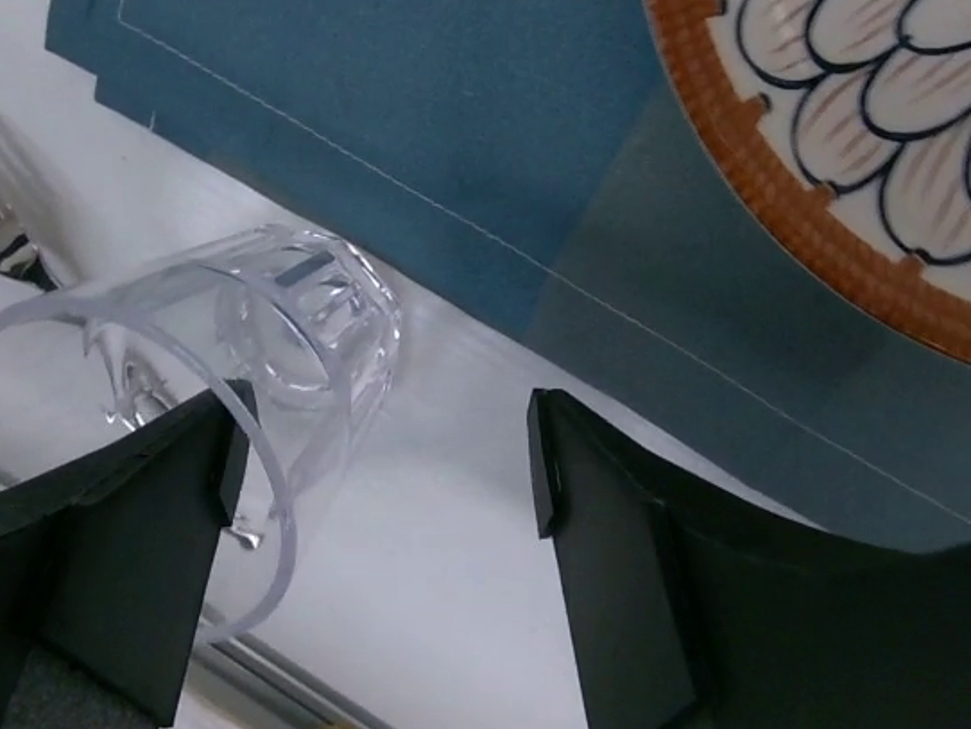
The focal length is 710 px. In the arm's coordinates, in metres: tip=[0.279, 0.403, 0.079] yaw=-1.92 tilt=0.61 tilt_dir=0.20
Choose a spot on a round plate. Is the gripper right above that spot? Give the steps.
Round plate: at (828, 86)
Where the gripper would land: (463, 314)
Gap right in the image ≈ 0.078 m
Gap up in the image ≈ 0.064 m
Image right, in the arm's axes = (cos(yaw), sin(yaw)) = (cos(-1.92), sin(-1.92)) = (-0.342, -0.940)
Image up, in the arm's axes = (-sin(yaw), cos(yaw)) = (0.940, -0.342)
Move = gap right × image right + gap up × image up = 0.078 × (-0.342, -0.940) + 0.064 × (0.940, -0.342) = (0.033, -0.095) m
Goal = tip + move = (0.279, 0.403) + (0.033, -0.095) = (0.312, 0.308) m
Distance to move = √(0.033² + (-0.095)²) = 0.101 m
Lined up (within 0.02 m)? 0.101 ≥ 0.02, so no
